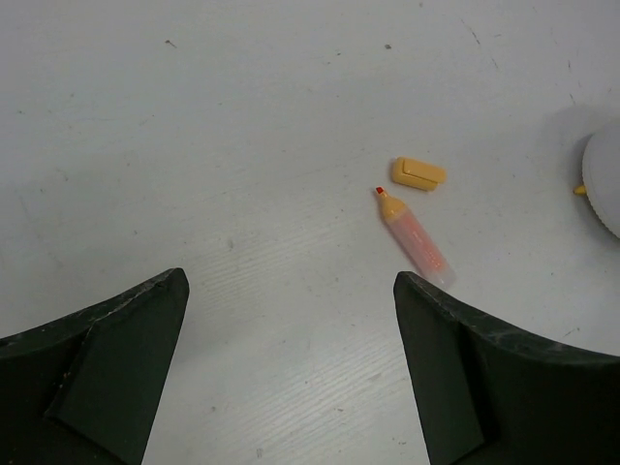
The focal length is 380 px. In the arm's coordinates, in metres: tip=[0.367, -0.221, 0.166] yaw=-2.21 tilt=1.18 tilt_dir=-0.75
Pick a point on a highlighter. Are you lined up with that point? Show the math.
Highlighter: at (405, 228)
Going straight down, the gripper lands at: (243, 310)
Error right in the image: about 0.131 m
Error up in the image: about 0.071 m
Image right, in the arm's axes = (cos(yaw), sin(yaw)) = (cos(-2.21), sin(-2.21)) = (-0.597, -0.803)
Image up, in the arm's axes = (-sin(yaw), cos(yaw)) = (0.803, -0.597)
Move = error right * image right + error up * image up = 0.131 * (-0.597, -0.803) + 0.071 * (0.803, -0.597) = (-0.021, -0.148) m
Target = tip + move = (0.367, -0.221) + (-0.021, -0.148) = (0.346, -0.369) m
Distance to move = sqrt((-0.021)^2 + (-0.148)^2) = 0.149 m
Lined up (within 0.02 m)? 0.149 >= 0.02, so no
